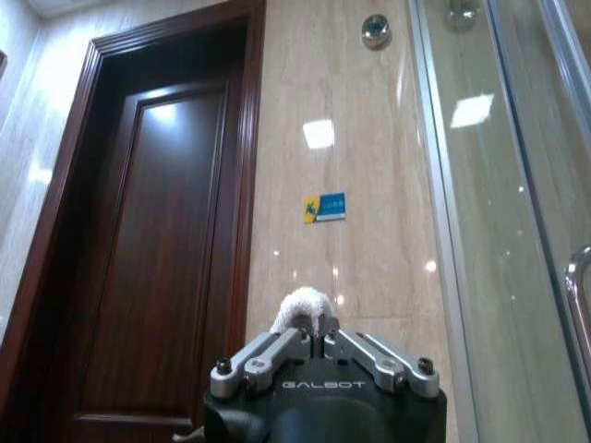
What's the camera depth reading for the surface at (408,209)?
about 31.1 inches
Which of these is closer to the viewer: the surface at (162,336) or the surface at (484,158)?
the surface at (484,158)
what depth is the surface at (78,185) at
about 44.5 inches
